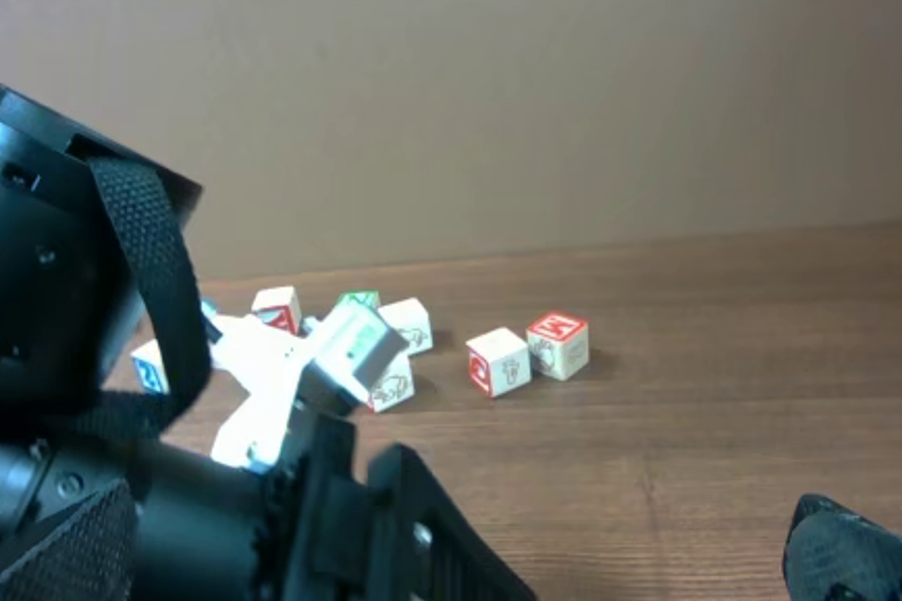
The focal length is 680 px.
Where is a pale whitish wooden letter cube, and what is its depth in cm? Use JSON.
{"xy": [497, 350], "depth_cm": 43.1}
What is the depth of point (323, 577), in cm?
16.1
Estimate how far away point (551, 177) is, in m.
0.602
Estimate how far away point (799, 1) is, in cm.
52.7
